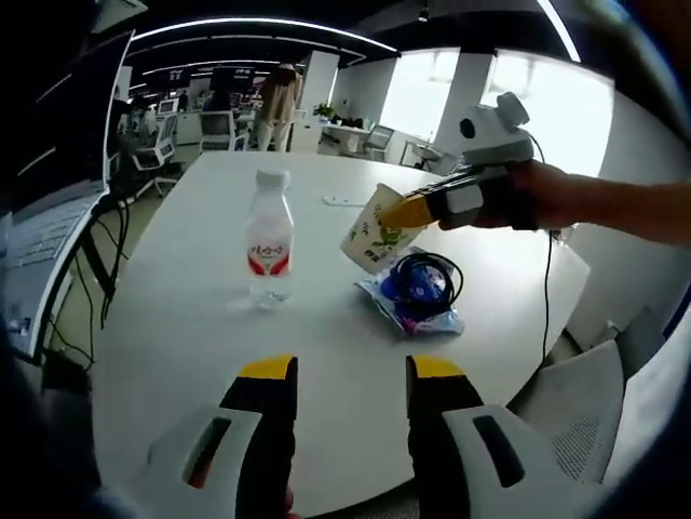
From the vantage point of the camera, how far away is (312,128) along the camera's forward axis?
2.77 meters

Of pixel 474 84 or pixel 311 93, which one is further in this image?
pixel 311 93

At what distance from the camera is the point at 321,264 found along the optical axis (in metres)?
0.38

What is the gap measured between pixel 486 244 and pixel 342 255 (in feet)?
1.62

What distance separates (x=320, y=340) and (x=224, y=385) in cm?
12.8

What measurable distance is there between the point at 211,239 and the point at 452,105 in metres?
3.47

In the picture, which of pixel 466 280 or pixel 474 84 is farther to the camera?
pixel 474 84

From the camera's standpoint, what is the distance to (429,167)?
2927 millimetres

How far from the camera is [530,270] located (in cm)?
57.6

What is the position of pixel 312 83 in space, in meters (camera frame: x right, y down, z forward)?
(-1.000, -4.376, 4.457)

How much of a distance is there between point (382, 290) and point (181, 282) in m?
0.31

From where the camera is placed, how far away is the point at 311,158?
959 mm

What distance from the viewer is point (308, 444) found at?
157mm

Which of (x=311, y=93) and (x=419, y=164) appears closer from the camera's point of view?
(x=419, y=164)

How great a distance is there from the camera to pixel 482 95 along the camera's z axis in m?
2.05

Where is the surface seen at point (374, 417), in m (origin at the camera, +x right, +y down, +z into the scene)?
(0.023, 0.166, 0.194)

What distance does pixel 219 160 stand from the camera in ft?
2.44
